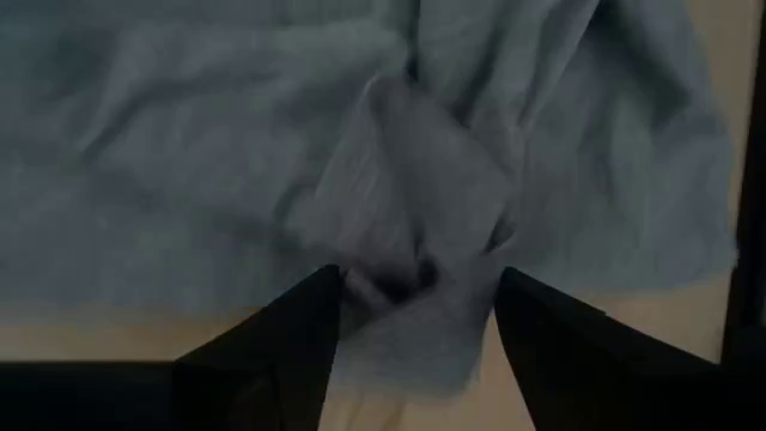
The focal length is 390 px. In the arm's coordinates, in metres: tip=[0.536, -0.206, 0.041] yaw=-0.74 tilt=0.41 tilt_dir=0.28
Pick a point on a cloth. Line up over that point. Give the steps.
Cloth: pixel (412, 240)
Spot straight below the gripper: (412, 281)
Error right in the picture ≈ 0.000 m
Error up in the picture ≈ 0.012 m
Picture right, in the arm's axes = (cos(yaw), sin(yaw)) = (cos(-0.74), sin(-0.74)) = (0.738, -0.674)
Picture up, in the arm's axes = (-sin(yaw), cos(yaw)) = (0.674, 0.738)
Move = error right × picture right + error up × picture up = 0.000 × (0.738, -0.674) + 0.012 × (0.674, 0.738) = (0.008, 0.009) m
Target = tip + move = (0.536, -0.206) + (0.008, 0.009) = (0.544, -0.197) m
Length of the move = √(0.008² + 0.009²) = 0.012 m
Lined up before moving (within 0.02 m)? 0.012 < 0.02, so yes
